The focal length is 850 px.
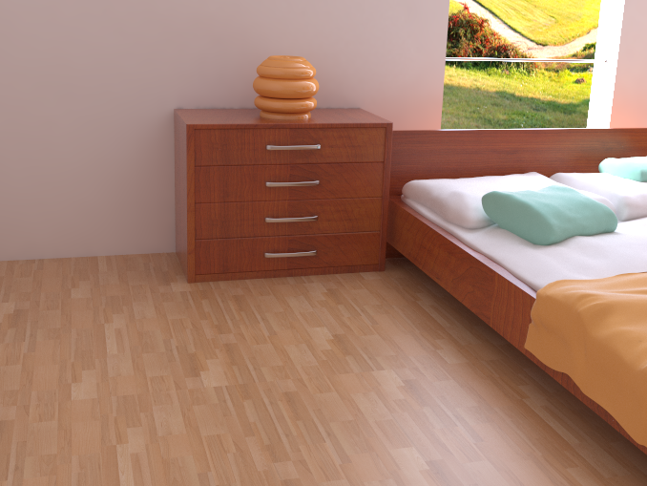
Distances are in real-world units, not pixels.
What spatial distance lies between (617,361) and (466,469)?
45 cm

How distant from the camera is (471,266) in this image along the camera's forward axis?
9.26 feet

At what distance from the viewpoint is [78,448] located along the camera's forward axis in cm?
211

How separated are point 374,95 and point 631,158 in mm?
1154

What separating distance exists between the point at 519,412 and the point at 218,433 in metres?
0.84

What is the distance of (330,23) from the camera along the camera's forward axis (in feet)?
11.7

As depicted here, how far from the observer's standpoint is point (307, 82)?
3.28 m

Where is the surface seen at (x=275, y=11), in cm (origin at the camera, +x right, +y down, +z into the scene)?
(-20, -96, 349)

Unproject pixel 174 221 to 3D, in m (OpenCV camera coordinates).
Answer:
(-0.64, -0.09, 3.63)

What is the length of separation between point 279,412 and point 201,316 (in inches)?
29.2

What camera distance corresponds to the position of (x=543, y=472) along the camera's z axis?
81.6 inches

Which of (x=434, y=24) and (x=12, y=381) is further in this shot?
(x=434, y=24)

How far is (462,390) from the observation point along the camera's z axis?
8.16 ft

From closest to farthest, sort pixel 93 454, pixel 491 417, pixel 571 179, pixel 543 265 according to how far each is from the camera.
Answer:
pixel 93 454 → pixel 491 417 → pixel 543 265 → pixel 571 179

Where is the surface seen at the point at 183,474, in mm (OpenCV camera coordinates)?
(-329, 544, 2017)

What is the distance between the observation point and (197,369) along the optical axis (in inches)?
101

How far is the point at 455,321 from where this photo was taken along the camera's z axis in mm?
3006

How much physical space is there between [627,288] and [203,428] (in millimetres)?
1234

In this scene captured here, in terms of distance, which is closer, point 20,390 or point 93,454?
point 93,454

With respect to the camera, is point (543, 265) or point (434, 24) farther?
point (434, 24)

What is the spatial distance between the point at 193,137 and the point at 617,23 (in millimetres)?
2167

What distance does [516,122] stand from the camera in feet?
20.4

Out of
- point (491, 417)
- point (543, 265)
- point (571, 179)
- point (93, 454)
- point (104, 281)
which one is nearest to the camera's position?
point (93, 454)
